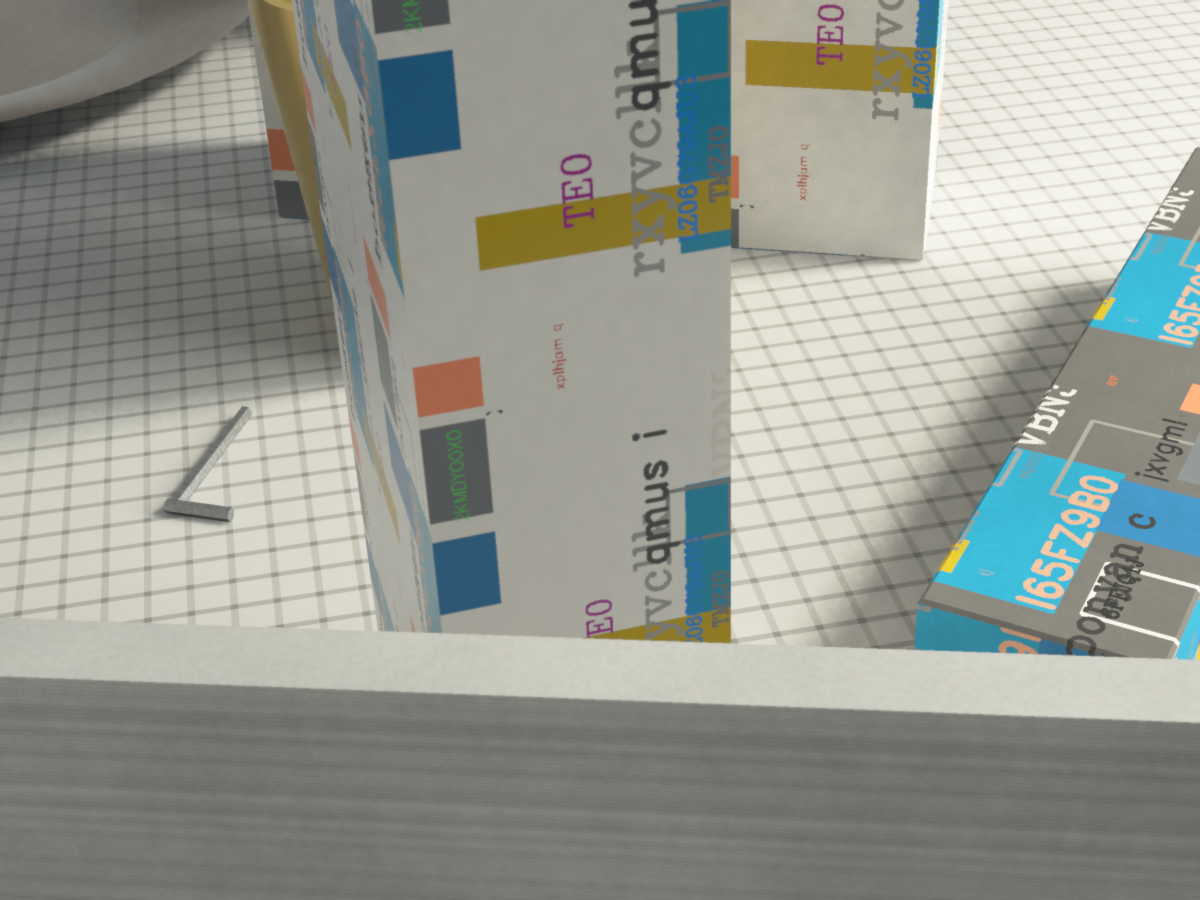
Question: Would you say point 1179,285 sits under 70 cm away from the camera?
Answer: Yep.

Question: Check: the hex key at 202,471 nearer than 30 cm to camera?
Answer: Nope.

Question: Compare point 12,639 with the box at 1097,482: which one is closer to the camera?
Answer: Point 12,639.

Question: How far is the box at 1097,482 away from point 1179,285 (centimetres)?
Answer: 8.2 cm.

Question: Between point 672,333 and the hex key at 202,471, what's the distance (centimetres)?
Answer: 23.6 cm.

